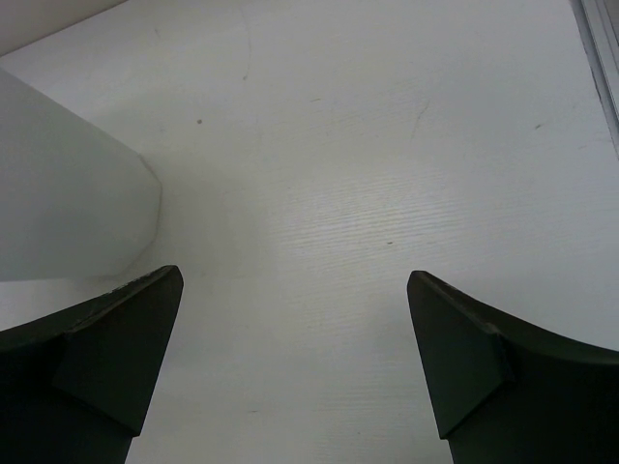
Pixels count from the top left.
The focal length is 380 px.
I want to know how far the point at (574, 119) is from the camera. Answer in cm. Digits only. Answer: 31.9
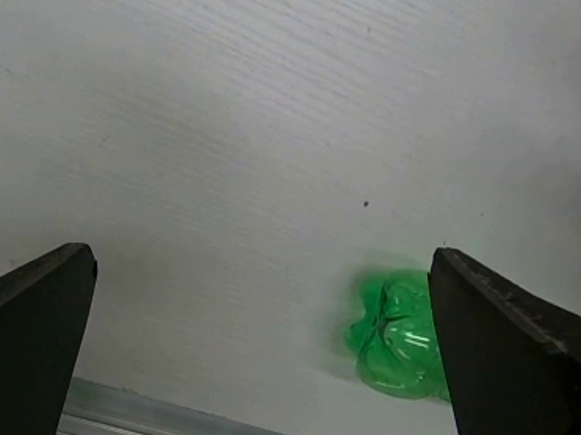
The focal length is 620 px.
I want to know how far the point at (223, 221) is from the camera. Answer in cm. Digits only. Answer: 29.7
